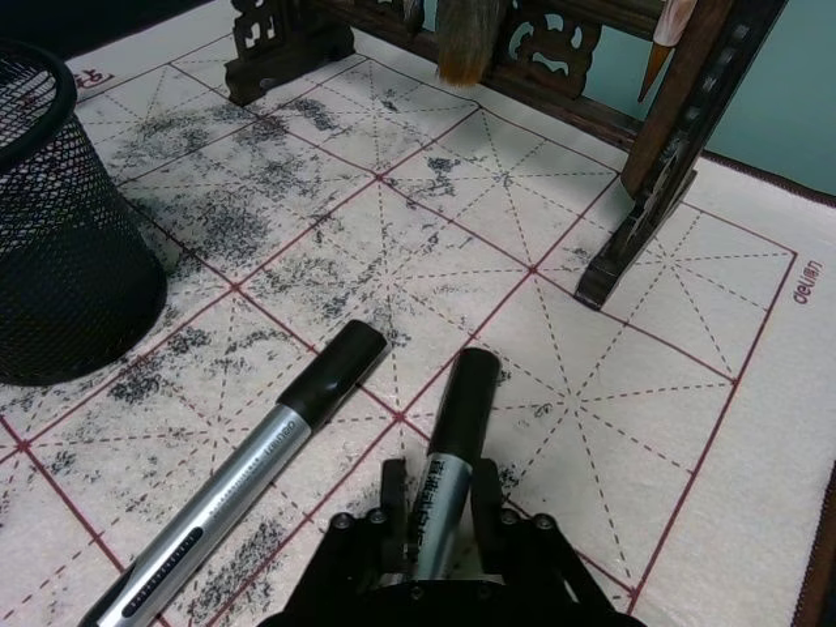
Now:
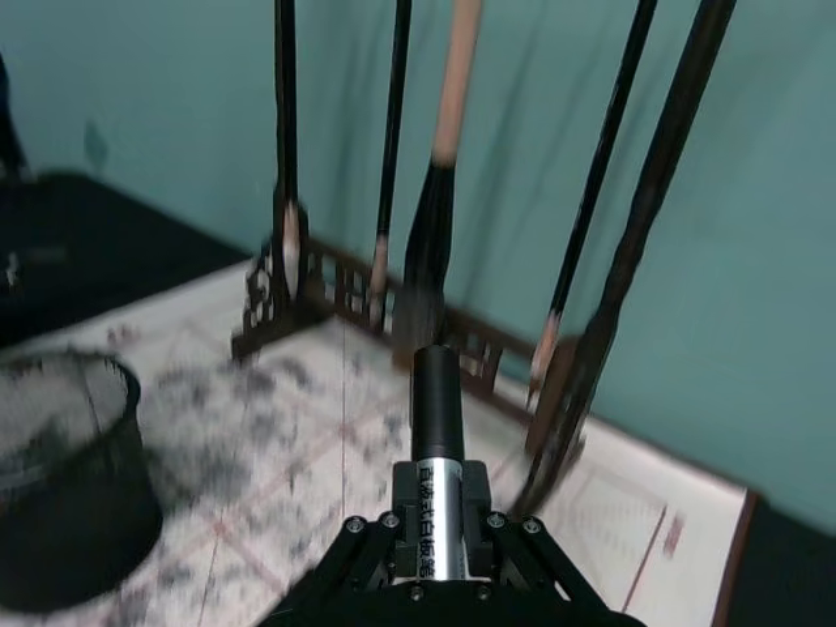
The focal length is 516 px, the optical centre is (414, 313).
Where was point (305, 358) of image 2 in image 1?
[323, 99]
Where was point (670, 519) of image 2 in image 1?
[803, 264]
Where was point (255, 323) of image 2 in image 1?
[251, 42]
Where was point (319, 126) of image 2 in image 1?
out of view
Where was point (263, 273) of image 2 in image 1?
out of view
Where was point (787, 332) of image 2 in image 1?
out of view
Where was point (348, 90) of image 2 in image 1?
out of view
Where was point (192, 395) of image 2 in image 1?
[186, 142]
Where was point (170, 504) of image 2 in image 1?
[173, 263]
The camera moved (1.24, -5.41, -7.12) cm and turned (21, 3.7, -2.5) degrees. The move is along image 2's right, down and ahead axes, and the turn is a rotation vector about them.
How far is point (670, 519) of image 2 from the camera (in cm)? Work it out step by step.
In image 1: (803, 264)
Lens distortion: small
Without the rotation = (803, 264) rotated by (-21, -3.7, 2.5) degrees = (764, 471)
Disparity in x = 764 - 670 = 94 px
Pixels from centre = 764 - 414 = 350 px
Depth = (focal length * move right - pixels from centre * move ahead) / disparity = (516 * 1.24 - 350 * (-7.12)) / 94 = (639.84 - (-2492)) / 94 = 3131.84 / 94 = 33.3 cm
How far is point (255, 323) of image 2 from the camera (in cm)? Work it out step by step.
In image 1: (251, 42)
Lens distortion: small
Without the rotation = (251, 42) rotated by (-21, -3.7, 2.5) degrees = (241, 243)
Disparity in y = 243 - 323 = -80 px
Pixels from centre = 243 - 313 = -70 px
Depth = (focal length * move down - pixels from centre * move ahead) / disparity = (516 * (-5.41) - (-70) * (-7.12)) / (-80) = (-2791.56 - 498.4) / (-80) = -3289.96 / (-80) = 41.1 cm
